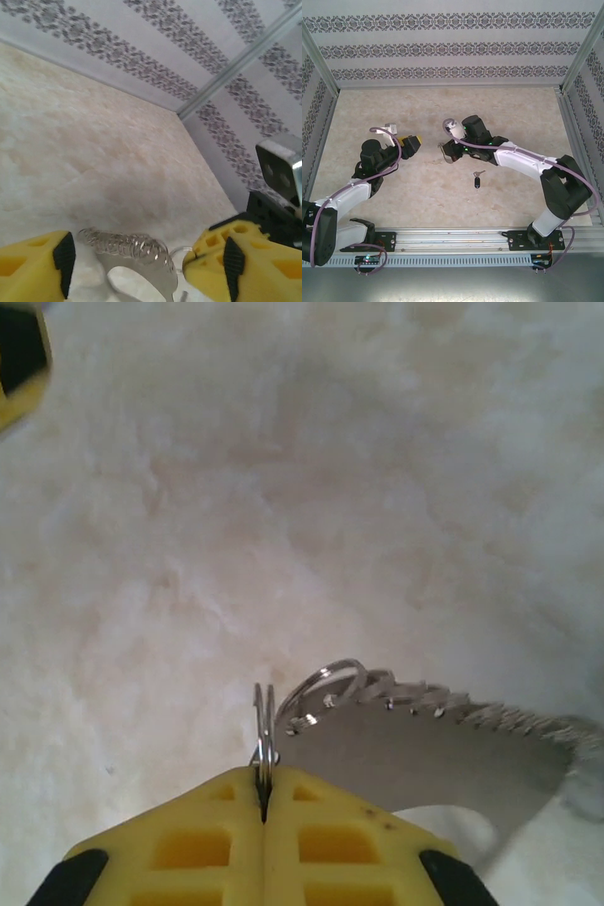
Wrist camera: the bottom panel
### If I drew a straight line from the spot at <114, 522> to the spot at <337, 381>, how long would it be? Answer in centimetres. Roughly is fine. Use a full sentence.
distance from the spot at <114, 522> to the spot at <337, 381> is roughly 17 centimetres

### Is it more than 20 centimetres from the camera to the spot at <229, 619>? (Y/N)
Y

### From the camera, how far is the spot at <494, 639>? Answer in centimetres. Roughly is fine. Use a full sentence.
From where the picture was taken, the spot at <494, 639> is about 23 centimetres away.

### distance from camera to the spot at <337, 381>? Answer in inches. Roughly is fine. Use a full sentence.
Along the camera's viewing axis, the spot at <337, 381> is 13 inches out.

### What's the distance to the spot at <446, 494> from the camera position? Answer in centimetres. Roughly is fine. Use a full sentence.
Measured from the camera, the spot at <446, 494> is 26 centimetres away.

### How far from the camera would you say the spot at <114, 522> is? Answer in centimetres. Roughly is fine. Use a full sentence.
From the lens, the spot at <114, 522> is about 32 centimetres away.

